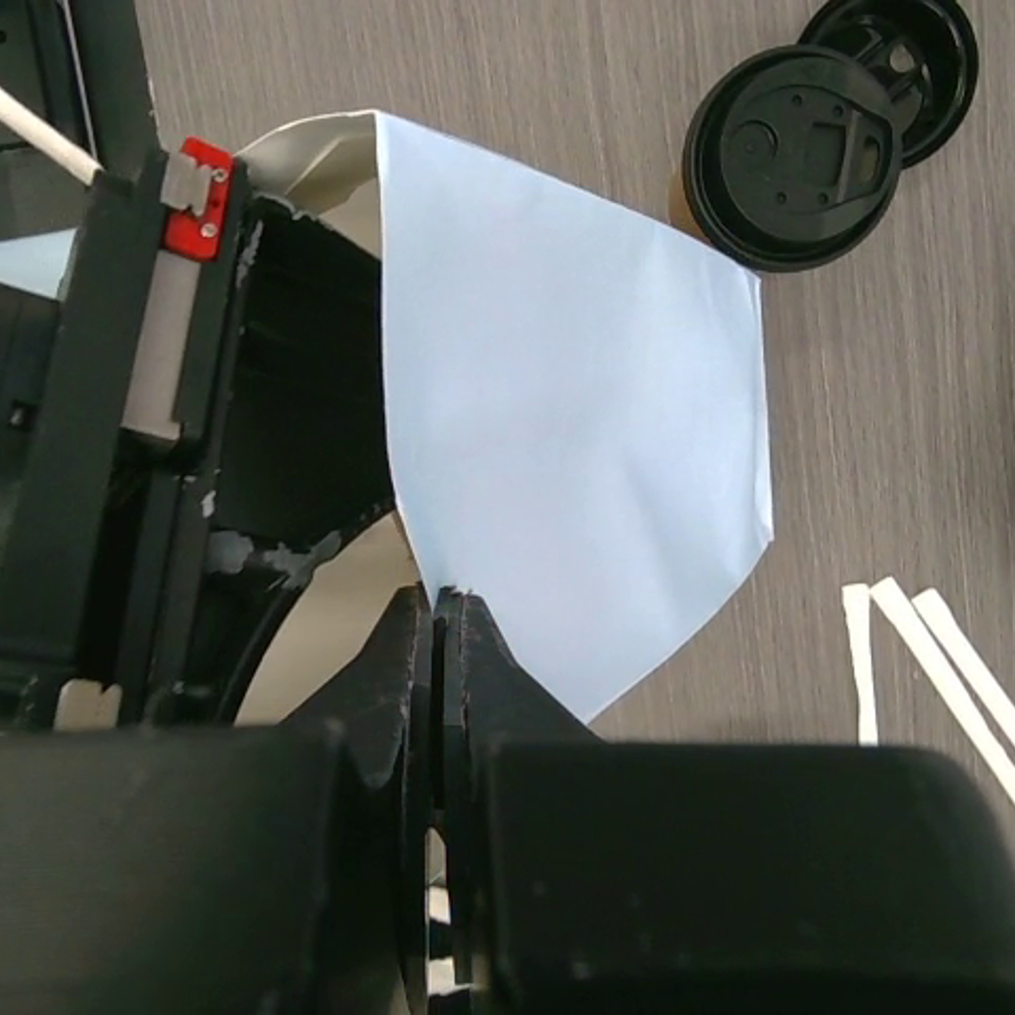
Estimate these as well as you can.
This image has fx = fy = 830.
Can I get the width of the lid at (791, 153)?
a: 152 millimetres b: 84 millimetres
b
